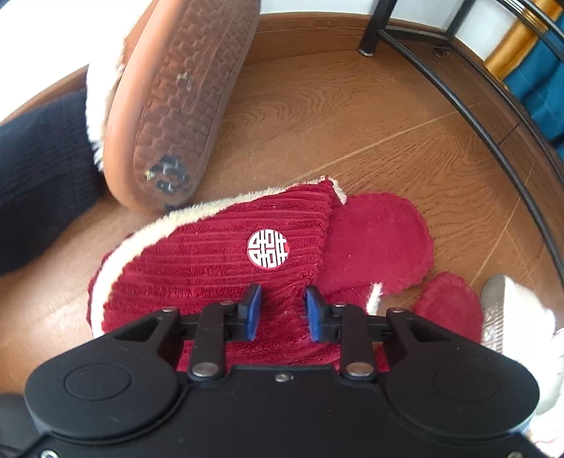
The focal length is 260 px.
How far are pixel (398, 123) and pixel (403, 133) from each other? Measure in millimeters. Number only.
17

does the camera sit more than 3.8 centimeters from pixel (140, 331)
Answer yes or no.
yes

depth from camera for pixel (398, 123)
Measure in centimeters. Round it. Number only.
31

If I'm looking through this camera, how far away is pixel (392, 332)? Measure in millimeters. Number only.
80

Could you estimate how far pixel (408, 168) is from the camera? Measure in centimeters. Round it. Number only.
28

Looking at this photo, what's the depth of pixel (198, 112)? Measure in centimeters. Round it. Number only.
16

